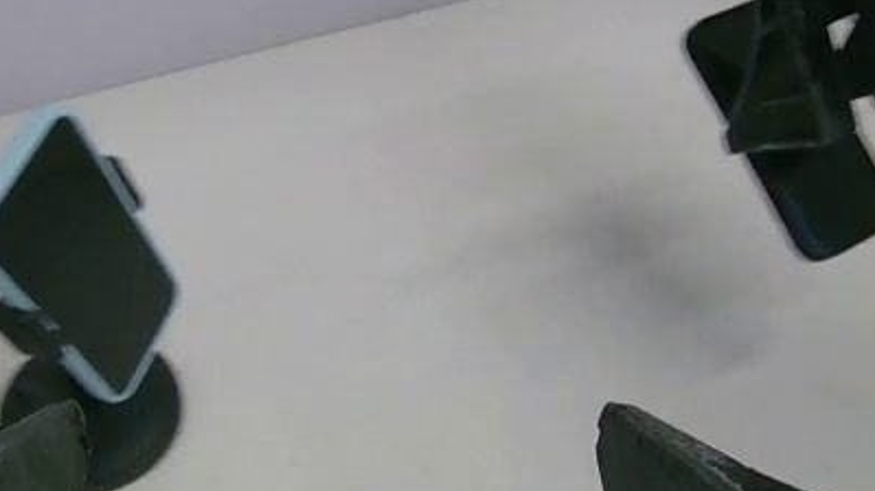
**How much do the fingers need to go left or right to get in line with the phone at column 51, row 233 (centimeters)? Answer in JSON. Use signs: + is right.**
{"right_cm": -12.2}

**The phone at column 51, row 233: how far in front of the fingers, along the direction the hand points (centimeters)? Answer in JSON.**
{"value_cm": 17.0}

